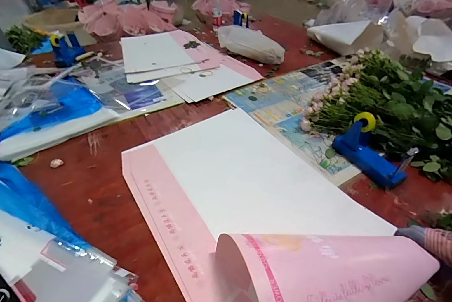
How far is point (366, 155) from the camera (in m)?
0.616
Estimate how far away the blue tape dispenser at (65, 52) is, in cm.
122.6
